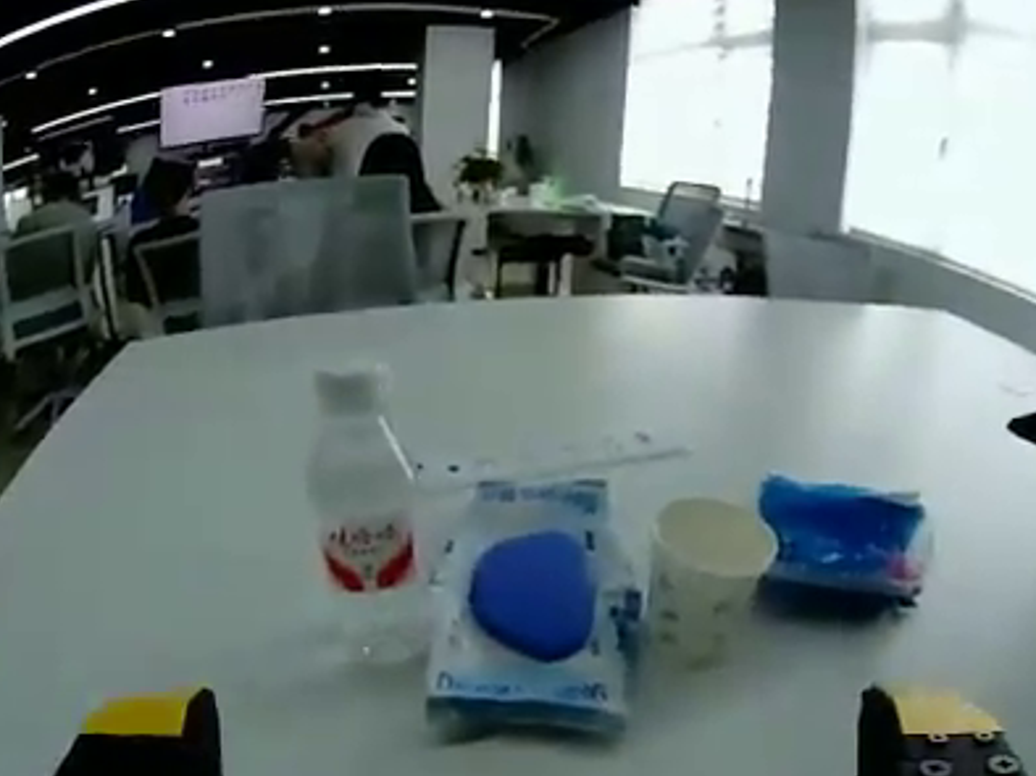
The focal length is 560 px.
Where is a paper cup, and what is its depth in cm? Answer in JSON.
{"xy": [708, 574], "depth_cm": 27.6}
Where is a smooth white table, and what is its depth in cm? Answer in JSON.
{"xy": [145, 556], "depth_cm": 36.4}
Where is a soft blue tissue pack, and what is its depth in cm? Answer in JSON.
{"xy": [847, 532], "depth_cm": 35.4}
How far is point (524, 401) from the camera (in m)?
0.628
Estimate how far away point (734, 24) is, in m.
2.701
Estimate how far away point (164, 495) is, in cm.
43.9
